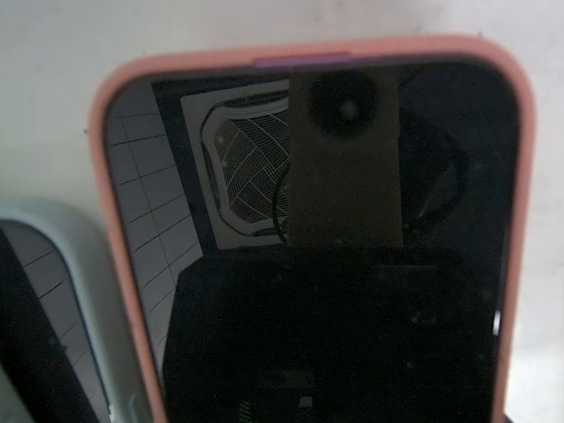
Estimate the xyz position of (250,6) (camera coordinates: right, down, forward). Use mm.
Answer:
(-6, -38, 72)

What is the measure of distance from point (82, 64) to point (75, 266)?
0.04 meters

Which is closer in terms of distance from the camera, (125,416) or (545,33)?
(545,33)

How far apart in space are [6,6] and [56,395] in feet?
0.26

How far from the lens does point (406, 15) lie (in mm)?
69

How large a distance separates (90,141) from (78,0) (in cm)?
2.5

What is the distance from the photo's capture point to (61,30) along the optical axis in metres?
0.07

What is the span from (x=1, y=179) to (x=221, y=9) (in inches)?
2.33

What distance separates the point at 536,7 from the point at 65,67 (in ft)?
0.31

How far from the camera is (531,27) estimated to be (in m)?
0.07

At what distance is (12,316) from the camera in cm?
8.3

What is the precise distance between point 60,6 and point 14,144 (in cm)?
2.9

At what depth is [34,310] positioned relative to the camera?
0.270 feet

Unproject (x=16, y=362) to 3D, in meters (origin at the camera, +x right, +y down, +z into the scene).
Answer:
(-0.058, 0.031, 0.085)

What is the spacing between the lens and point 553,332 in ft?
0.29

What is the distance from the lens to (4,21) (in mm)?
76

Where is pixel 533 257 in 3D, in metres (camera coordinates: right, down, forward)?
(0.063, 0.011, 0.083)

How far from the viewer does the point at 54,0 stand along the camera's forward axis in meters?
0.07

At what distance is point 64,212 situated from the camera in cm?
8.3
